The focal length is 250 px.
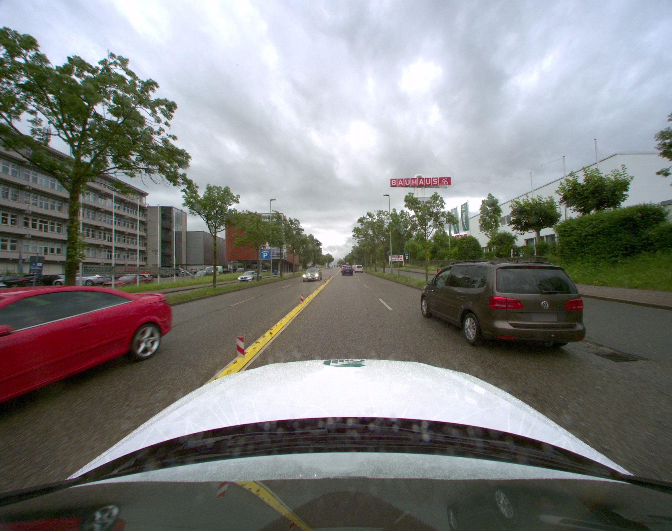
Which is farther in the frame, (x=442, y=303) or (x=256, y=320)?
(x=256, y=320)

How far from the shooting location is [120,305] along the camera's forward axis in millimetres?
4046

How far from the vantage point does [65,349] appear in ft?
10.5

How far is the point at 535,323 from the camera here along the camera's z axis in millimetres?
3593

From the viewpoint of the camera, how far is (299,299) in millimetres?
11770

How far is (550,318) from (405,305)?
6223 millimetres

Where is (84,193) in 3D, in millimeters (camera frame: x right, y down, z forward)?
(-8989, -2445, 8814)

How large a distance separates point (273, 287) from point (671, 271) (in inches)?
871

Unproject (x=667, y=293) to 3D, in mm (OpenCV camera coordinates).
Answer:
(12176, 1088, 9357)

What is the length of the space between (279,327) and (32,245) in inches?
2670

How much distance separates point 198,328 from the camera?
6.63 meters

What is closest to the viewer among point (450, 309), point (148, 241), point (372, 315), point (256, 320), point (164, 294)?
point (164, 294)

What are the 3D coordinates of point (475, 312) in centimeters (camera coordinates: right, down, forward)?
(249, 88, 467)

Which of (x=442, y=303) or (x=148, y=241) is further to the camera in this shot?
(x=148, y=241)

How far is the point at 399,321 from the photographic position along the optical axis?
6.86 metres

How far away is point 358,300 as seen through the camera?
1098 cm

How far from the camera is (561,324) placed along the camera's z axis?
3.40m

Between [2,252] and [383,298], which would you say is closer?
[383,298]

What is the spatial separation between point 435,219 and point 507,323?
15156 mm

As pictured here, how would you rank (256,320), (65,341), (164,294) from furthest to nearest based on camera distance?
1. (256,320)
2. (164,294)
3. (65,341)

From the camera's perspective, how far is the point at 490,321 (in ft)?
13.8

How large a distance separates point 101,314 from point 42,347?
63cm

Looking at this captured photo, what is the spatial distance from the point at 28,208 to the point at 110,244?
1814cm
